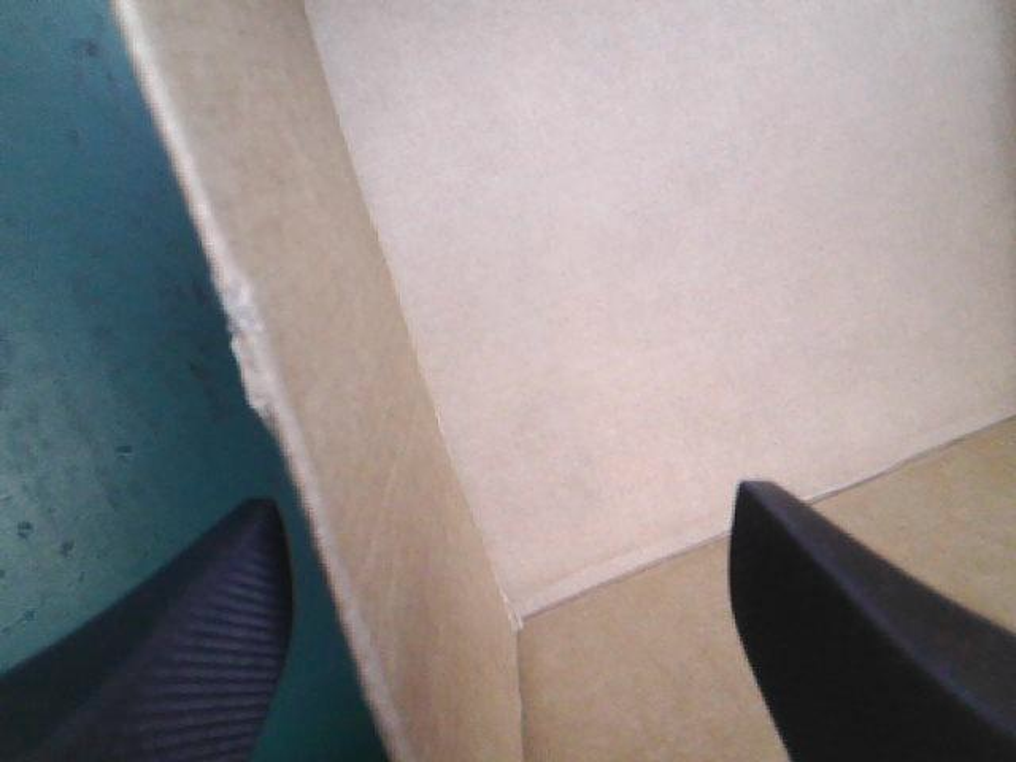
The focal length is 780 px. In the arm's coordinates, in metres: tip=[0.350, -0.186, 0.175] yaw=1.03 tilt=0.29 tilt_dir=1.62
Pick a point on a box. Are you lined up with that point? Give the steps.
Box: pixel (565, 269)
Going straight down, the gripper lands at: (432, 413)
Error right in the picture ≈ 0.041 m
Error up in the picture ≈ 0.031 m
Picture right, in the arm's axes = (cos(yaw), sin(yaw)) = (cos(1.03), sin(1.03)) = (0.515, 0.857)
Picture up, in the arm's axes = (-sin(yaw), cos(yaw)) = (-0.857, 0.515)
Move = error right × picture right + error up × picture up = 0.041 × (0.515, 0.857) + 0.031 × (-0.857, 0.515) = (-0.005, 0.051) m
Target = tip + move = (0.350, -0.186) + (-0.005, 0.051) = (0.345, -0.135) m
Length of the move = √((-0.005)² + 0.051²) = 0.051 m
Lined up (within 0.02 m)? 0.051 ≥ 0.02, so no
